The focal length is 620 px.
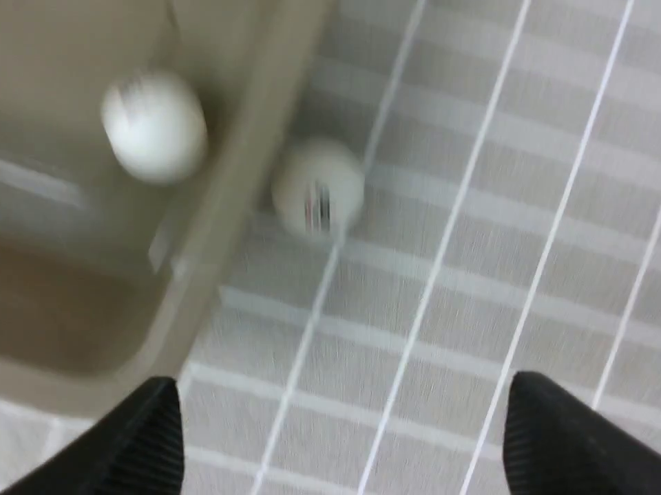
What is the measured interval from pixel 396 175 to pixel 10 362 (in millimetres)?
175

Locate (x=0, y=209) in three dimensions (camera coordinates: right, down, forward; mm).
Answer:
(-144, -17, 273)

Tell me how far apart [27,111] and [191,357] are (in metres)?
0.130

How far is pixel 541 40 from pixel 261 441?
226 millimetres

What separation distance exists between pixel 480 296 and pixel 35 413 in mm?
212

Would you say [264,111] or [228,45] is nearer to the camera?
[264,111]

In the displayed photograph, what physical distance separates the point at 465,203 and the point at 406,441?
116mm

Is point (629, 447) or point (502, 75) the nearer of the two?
point (629, 447)

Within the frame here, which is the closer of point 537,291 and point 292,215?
point 292,215

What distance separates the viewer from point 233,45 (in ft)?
0.908

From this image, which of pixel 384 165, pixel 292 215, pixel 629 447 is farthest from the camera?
pixel 384 165

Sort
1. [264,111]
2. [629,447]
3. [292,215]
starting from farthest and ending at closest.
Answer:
[292,215] > [264,111] > [629,447]

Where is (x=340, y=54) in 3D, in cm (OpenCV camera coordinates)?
(0.4, -8.7, 28.3)

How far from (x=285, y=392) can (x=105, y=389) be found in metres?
0.110

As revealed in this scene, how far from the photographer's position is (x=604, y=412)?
0.989 ft

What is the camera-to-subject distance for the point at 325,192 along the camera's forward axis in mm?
251

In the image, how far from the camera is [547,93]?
0.291 metres

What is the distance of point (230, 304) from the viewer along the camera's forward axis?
0.938 ft

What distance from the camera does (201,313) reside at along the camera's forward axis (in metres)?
0.194

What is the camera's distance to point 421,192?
28.9cm

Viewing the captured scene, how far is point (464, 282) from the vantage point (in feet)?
0.961

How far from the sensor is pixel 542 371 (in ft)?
0.977

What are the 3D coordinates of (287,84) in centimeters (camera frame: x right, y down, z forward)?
(-1.3, -5.0, 19.0)
